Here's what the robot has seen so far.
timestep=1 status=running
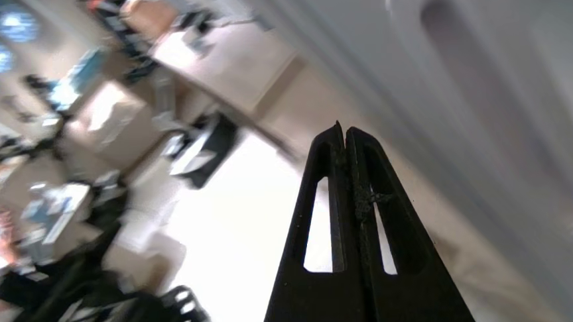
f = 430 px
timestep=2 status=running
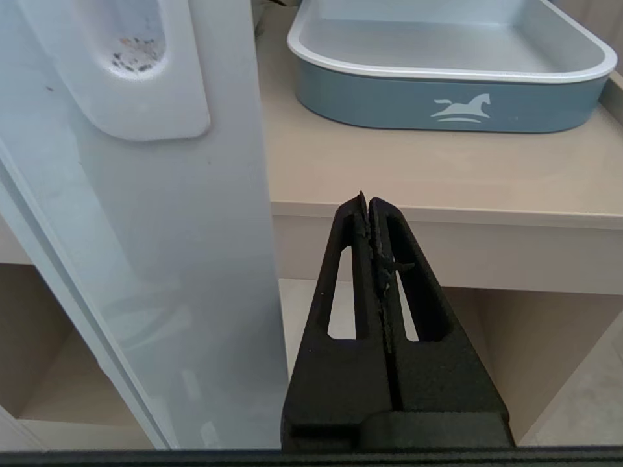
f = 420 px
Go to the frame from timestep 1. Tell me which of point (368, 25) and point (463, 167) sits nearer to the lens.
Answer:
point (368, 25)
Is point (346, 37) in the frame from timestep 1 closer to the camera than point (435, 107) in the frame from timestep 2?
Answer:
Yes
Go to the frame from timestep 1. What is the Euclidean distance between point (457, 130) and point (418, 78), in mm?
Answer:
24
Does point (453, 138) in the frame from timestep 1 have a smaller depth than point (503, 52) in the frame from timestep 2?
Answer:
Yes
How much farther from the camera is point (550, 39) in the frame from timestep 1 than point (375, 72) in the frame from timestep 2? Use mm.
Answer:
76
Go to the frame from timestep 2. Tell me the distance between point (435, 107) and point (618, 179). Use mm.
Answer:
171
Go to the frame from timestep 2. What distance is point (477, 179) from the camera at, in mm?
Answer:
352
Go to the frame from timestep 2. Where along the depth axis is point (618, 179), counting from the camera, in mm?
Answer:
349
